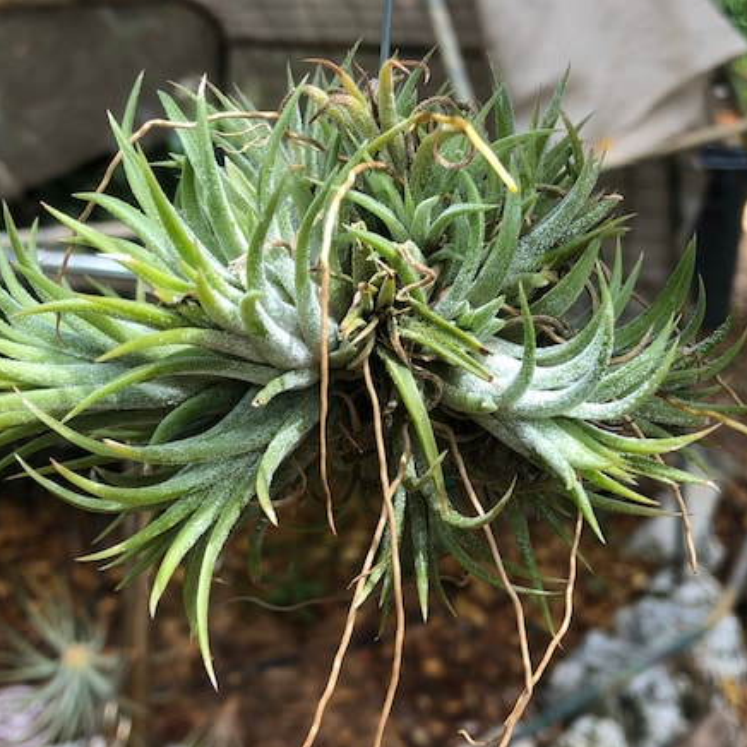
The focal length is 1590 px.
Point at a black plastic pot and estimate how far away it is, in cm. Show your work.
Position in the image: (722, 225)
Edges: (711, 326), (729, 146)
Size in pixels = sqrt((729 - 711)^2 + (326 - 146)^2) = 181 px
Real size: about 35.5 cm
Depth = focal length * real size / size in pixels = 1590 * 35.5 / 181 = 311.9 cm
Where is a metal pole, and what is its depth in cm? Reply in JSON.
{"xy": [448, 45], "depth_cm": 160.5}
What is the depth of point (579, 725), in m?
2.043
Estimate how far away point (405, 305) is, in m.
0.899
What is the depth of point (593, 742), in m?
2.017
